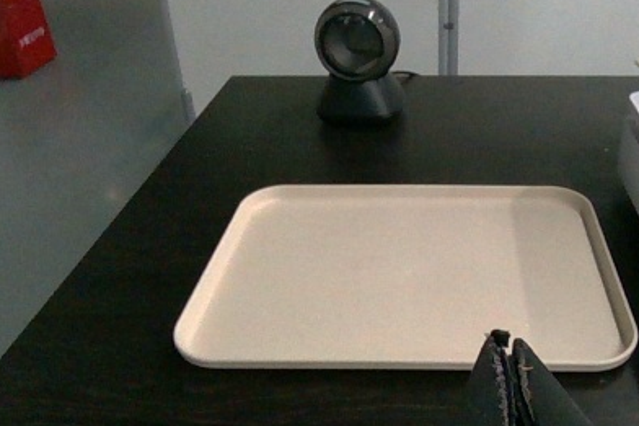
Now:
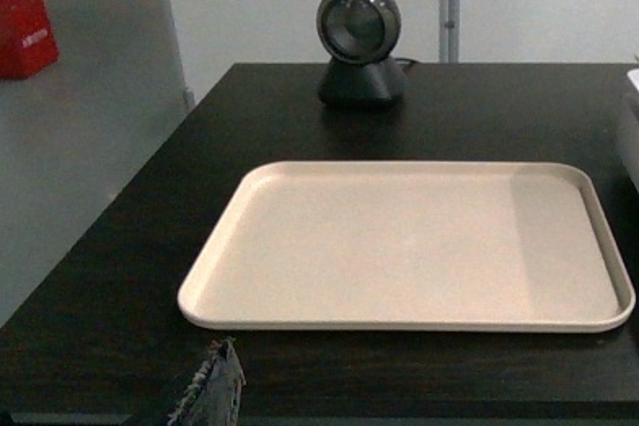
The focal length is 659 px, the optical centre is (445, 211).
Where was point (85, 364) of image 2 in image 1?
[80, 405]
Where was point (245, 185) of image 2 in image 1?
[241, 211]
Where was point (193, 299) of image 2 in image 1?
[188, 336]
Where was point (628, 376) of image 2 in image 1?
[630, 418]
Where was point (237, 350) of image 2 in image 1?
[233, 390]
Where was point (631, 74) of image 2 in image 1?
[632, 96]
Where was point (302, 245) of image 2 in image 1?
[300, 275]
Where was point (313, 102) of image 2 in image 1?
[312, 118]
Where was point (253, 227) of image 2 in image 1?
[251, 255]
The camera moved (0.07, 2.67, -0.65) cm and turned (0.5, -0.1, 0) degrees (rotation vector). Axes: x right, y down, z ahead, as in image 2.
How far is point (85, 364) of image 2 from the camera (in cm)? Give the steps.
In image 1: (80, 405)
Lens distortion: small
Without the rotation = (80, 405) rotated by (-0.5, 0.1, 0) degrees = (81, 411)
Parallax in y = 411 − 364 = 47 px
Pixels from centre = 411 − 211 = 200 px
Depth = (focal length × move down − pixels from centre × move ahead) / parallax = (659 × 2.67 − 200 × (-0.65)) / 47 = (1759.53 − (-130)) / 47 = 1889.53 / 47 = 40.2 cm
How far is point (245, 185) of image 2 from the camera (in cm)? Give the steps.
In image 1: (241, 211)
Lens distortion: small
Without the rotation = (241, 211) rotated by (-0.5, 0.1, 0) degrees = (242, 217)
Parallax in y = 217 − 185 = 32 px
Pixels from centre = 217 − 211 = 6 px
Depth = (focal length × move down − pixels from centre × move ahead) / parallax = (659 × 2.67 − 6 × (-0.65)) / 32 = (1759.53 − (-3.9)) / 32 = 1763.43 / 32 = 55.1 cm
